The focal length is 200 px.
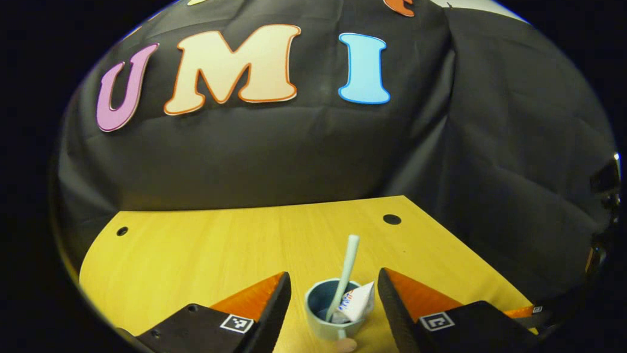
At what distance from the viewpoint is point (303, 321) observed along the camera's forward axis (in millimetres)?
205

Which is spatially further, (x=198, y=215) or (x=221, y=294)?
(x=198, y=215)

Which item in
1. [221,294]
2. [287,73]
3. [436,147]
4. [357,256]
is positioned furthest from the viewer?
[436,147]

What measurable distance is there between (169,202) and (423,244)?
722mm

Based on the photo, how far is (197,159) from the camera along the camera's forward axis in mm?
444

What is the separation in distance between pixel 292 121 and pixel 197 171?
296mm

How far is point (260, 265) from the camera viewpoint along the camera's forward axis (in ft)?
1.05

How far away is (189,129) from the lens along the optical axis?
0.41 meters

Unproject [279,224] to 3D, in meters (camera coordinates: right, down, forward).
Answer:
(-0.089, 0.138, 0.476)

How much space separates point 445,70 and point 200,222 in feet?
3.27

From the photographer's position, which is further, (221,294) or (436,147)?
(436,147)

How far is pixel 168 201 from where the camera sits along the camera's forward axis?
17.94 inches

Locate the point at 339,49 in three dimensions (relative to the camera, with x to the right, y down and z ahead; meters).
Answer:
(0.059, -0.405, 0.426)

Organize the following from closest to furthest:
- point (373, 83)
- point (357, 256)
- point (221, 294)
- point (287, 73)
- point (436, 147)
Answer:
point (221, 294) < point (357, 256) < point (287, 73) < point (373, 83) < point (436, 147)

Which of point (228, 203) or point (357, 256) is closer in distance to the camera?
point (357, 256)

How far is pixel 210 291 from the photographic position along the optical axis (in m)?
0.23

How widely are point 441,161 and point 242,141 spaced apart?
2.291ft

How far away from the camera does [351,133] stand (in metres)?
0.53

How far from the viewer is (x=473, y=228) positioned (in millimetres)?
508

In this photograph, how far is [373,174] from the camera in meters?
0.60

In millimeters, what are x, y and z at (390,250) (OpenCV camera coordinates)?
(171, 189, 379)

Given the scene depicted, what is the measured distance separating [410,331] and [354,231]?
1.371ft

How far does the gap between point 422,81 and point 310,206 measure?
61.5cm
